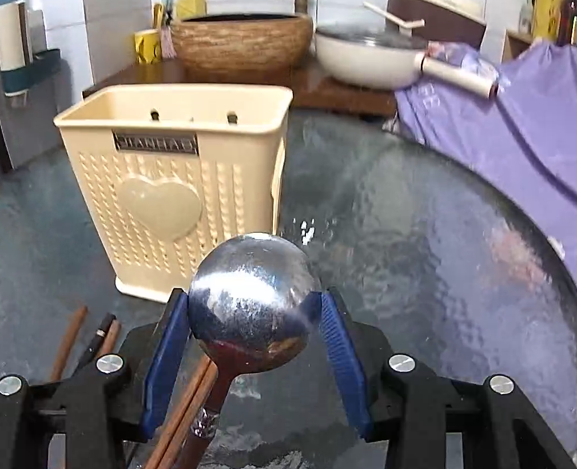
- What's farther from the viewpoint: the surface at (251, 297) or the surface at (175, 79)?
= surface at (175, 79)
- The cream perforated utensil holder at pixel (173, 185) is less than 0.08 meters from camera, true?
= no
- Need the closer of the surface at (481, 190) and the metal spoon at pixel (250, 290) to the camera.
= metal spoon at pixel (250, 290)
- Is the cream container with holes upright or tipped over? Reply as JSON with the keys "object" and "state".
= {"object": "cream container", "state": "upright"}
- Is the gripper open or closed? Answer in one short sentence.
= The gripper is open, with its fingers spread apart.
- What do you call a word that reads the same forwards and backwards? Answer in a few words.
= A palindrome
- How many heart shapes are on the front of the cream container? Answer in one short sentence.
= There is one heart shape on the front of the container.
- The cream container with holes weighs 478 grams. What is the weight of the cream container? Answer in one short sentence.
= The cream container weighs 478 grams.
